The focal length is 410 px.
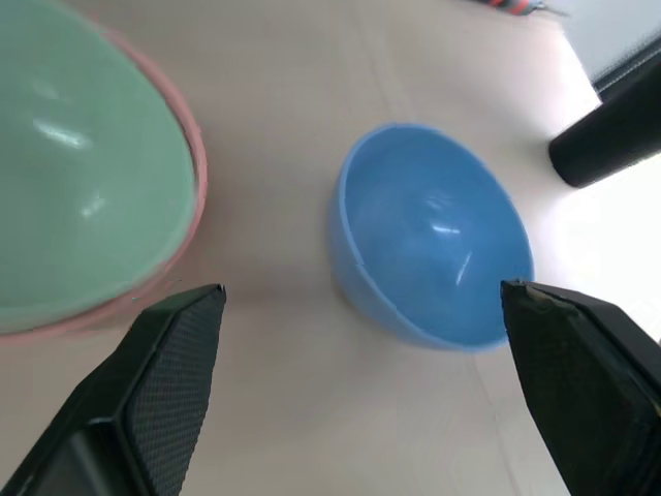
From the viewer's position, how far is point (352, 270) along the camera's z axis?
7.46 inches

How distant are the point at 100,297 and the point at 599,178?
1.516 ft

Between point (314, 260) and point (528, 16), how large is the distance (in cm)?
49.5

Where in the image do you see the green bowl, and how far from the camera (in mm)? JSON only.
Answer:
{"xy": [73, 187], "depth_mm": 185}

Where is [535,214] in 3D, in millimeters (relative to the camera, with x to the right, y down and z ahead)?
(198, -32, 382)

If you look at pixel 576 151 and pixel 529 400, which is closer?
pixel 529 400

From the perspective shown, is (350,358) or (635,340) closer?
(635,340)

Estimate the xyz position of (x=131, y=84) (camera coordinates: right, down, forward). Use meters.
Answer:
(-0.081, -0.068, 0.169)

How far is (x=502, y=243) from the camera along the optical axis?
0.269 metres

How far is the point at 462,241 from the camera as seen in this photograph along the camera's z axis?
0.282 meters

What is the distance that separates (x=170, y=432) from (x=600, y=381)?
0.070 metres

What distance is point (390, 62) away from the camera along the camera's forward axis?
0.340 meters

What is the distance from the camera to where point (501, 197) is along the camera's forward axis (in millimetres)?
263

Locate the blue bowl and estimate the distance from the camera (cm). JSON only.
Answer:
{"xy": [435, 238], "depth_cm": 28.1}

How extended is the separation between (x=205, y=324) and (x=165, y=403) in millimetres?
22

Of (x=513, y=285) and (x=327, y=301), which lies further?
(x=327, y=301)

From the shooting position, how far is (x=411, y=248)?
0.896ft

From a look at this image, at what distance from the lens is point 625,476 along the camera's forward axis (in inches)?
2.38

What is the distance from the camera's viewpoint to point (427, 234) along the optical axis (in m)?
0.280
